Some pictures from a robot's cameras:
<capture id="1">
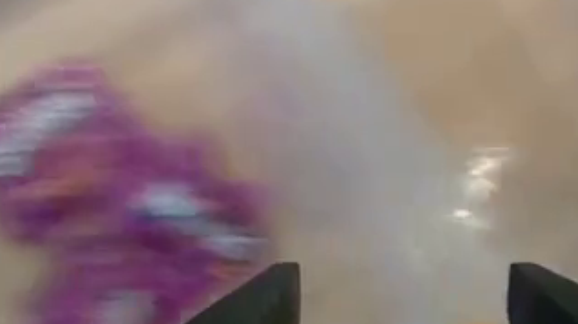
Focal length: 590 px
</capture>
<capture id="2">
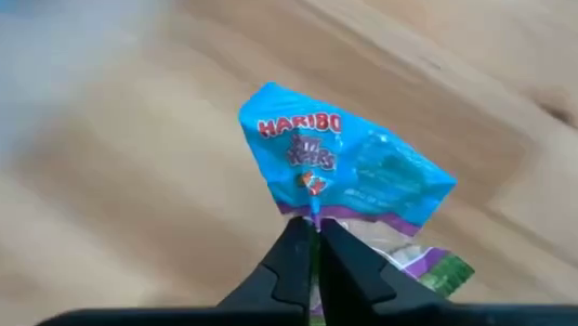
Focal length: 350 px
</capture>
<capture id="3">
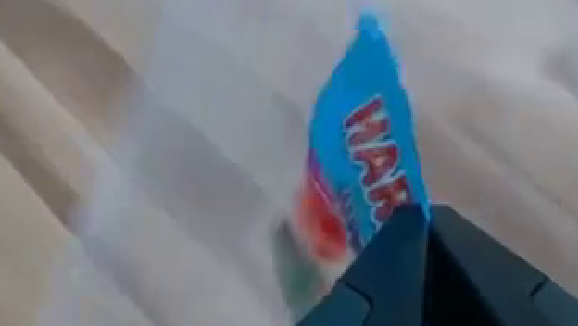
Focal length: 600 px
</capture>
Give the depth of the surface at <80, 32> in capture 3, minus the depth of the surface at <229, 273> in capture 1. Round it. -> 0.08 m
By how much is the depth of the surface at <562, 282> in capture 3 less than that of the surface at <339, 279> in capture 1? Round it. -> 0.05 m
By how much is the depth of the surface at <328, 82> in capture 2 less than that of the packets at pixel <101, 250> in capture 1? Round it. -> 0.15 m
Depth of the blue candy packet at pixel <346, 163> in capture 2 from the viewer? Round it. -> ~0.11 m
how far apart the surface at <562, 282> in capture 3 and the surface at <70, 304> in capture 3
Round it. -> ~0.26 m
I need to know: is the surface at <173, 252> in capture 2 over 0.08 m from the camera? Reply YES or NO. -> YES
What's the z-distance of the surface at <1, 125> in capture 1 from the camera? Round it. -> ~0.32 m
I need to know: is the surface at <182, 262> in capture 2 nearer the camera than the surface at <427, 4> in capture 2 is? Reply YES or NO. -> NO
